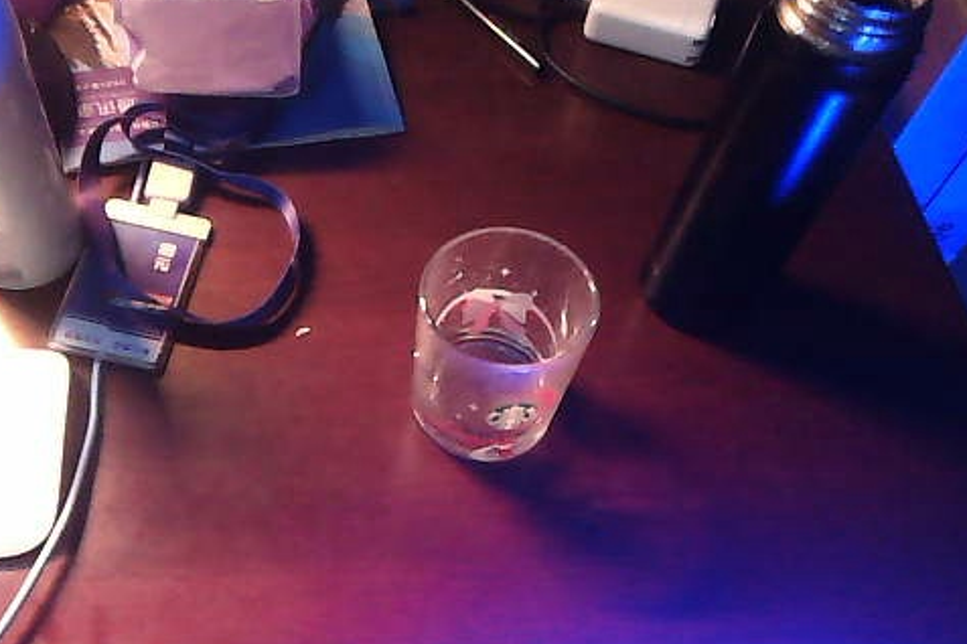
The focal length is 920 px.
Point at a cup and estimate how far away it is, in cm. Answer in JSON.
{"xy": [509, 304], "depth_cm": 44.2}
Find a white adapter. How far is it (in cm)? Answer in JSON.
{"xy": [653, 3], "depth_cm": 60.6}
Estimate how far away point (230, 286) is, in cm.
51.1
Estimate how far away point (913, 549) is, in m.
0.450
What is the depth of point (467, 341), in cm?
45.9
